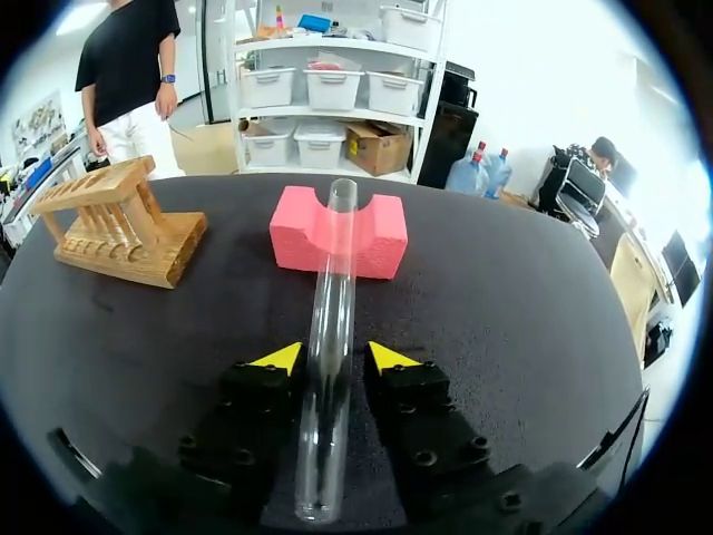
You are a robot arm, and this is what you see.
What's the z-distance of pixel [420, 265] from the camera?

Close to 16.8 centimeters.

What's the z-distance of pixel [433, 270] from the camera?

Close to 16.7 centimeters.

What's the z-distance of pixel [347, 200] from the camera?

Close to 14.8 centimeters.

What's the z-distance of pixel [303, 447] from the camera?

Close to 7.6 centimeters.

What's the z-distance of pixel [236, 430] from the camera?

Close to 5.0 centimeters.

What's the z-distance of pixel [492, 143] from the camera?

Close to 154.7 centimeters.

